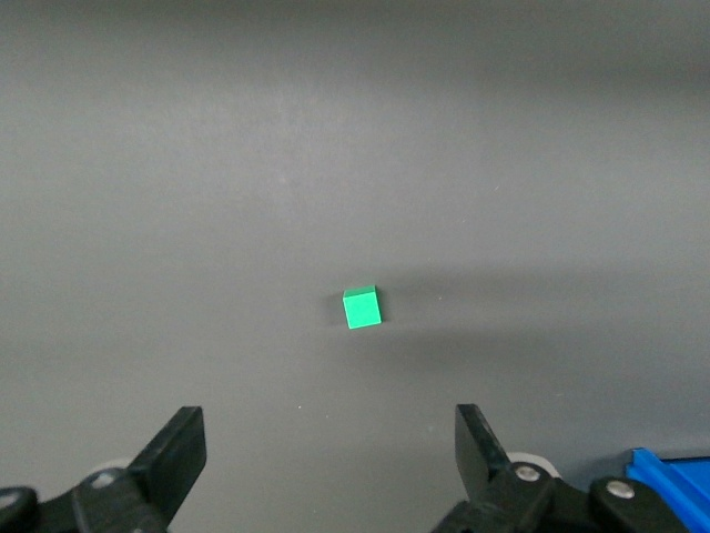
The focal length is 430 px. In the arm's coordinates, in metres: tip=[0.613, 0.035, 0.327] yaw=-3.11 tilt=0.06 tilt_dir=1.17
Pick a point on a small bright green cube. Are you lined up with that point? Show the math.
Small bright green cube: at (361, 304)
Where the gripper would land: (357, 283)
Gap right in the image ≈ 0.004 m
Gap up in the image ≈ -0.016 m
Image right, in the arm's axes = (cos(yaw), sin(yaw)) = (cos(-3.11), sin(-3.11)) = (-1.000, -0.032)
Image up, in the arm's axes = (-sin(yaw), cos(yaw)) = (0.032, -1.000)
Move = gap right × image right + gap up × image up = 0.004 × (-1.000, -0.032) + (-0.016) × (0.032, -1.000) = (-0.005, 0.016) m
New position = tip + move = (0.613, 0.035) + (-0.005, 0.016) = (0.608, 0.051) m
Length of the move = √((-0.005)² + 0.016²) = 0.017 m
Lined up (within 0.02 m)? 0.017 < 0.02, so yes
